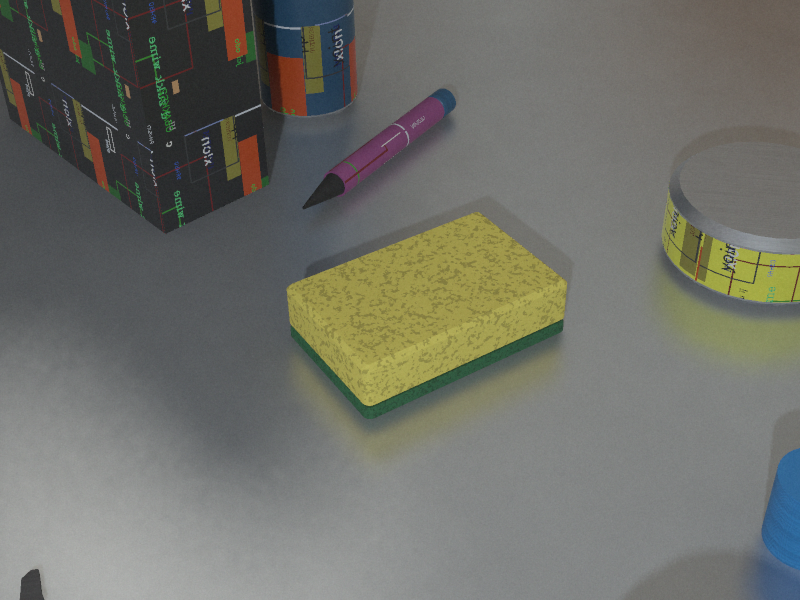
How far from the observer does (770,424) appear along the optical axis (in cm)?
44.0

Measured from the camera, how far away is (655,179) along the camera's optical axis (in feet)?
1.89

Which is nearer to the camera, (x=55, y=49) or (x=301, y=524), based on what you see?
(x=301, y=524)

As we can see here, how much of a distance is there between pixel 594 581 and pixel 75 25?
0.33 m

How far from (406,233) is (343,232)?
0.097ft

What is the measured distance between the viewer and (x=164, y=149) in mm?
521

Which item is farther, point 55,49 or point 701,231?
point 55,49

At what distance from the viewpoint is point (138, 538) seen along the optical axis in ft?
1.32

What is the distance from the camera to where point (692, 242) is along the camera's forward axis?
0.49 meters

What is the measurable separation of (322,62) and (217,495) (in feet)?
0.88

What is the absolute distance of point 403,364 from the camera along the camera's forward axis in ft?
1.44

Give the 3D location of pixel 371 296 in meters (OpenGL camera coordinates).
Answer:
(-0.011, 0.001, -0.462)

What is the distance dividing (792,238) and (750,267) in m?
0.02

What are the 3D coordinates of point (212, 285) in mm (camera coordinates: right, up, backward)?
(-83, 6, -514)

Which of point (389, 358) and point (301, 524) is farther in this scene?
point (389, 358)

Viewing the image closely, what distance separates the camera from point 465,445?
1.424 feet

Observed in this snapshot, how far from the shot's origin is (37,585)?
0.38 m

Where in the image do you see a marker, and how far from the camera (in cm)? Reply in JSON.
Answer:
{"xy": [383, 147], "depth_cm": 58.0}
